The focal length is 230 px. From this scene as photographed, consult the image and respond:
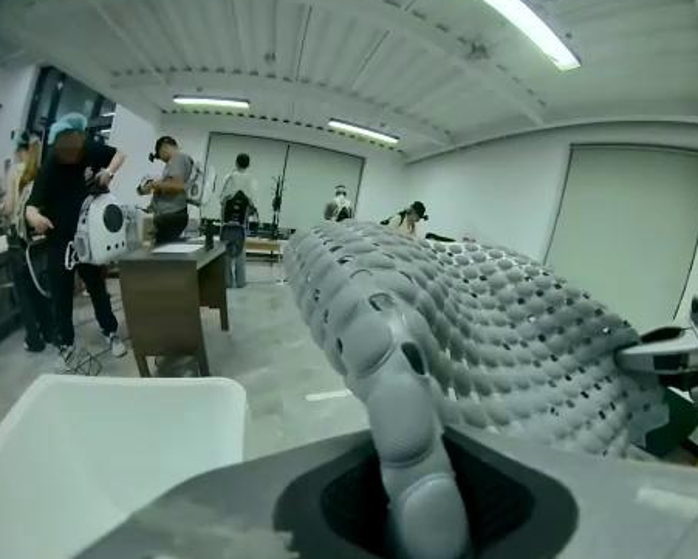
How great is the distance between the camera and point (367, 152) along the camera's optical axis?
4.47 metres

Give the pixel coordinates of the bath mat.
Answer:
(500, 332)

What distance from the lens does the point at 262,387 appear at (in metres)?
1.36

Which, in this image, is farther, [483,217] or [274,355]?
[483,217]

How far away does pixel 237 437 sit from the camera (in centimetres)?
43.5

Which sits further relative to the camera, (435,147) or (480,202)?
(435,147)

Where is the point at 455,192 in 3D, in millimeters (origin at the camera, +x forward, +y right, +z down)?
(3506, 1706, -1499)

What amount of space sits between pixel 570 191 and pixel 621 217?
67.0 cm

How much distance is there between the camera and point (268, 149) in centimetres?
423.9

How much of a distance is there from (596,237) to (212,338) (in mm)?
3675

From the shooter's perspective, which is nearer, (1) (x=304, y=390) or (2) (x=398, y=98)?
(1) (x=304, y=390)

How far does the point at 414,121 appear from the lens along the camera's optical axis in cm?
324.7

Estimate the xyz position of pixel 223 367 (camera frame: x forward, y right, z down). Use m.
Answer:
(1.500, -0.875, 0.570)

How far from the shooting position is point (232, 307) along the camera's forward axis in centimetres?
250.3

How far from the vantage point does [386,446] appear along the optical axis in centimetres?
6.4

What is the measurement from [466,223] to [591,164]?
191.3 cm

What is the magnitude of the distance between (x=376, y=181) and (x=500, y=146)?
2.59 m

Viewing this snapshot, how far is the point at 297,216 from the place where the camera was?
4706 millimetres
